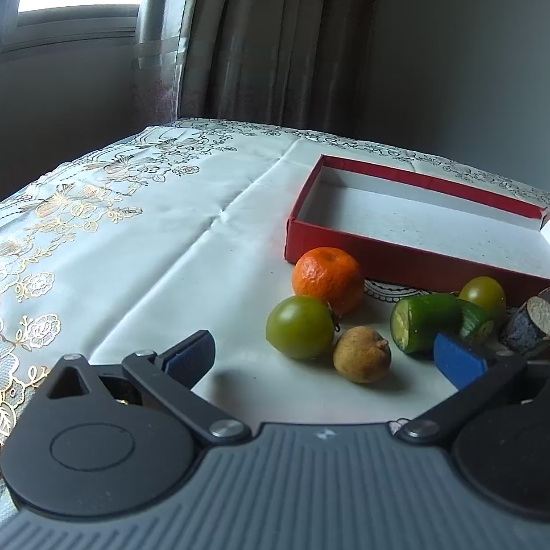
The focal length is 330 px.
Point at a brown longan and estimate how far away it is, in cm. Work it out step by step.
Position in the image: (362, 359)
Opposite edges: (347, 379), (378, 333)
Size in the image = √((378 - 347)² + (379 - 333)²) = 55 px
Actual size ≈ 2.7 cm
Distance from the camera = focal length × actual size / size in the image = 330 × 2.7 / 55 = 16.2 cm
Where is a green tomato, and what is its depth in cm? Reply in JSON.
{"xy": [300, 326], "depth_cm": 15.7}
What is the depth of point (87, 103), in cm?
58.7
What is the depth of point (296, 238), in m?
0.231
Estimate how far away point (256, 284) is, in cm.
21.5
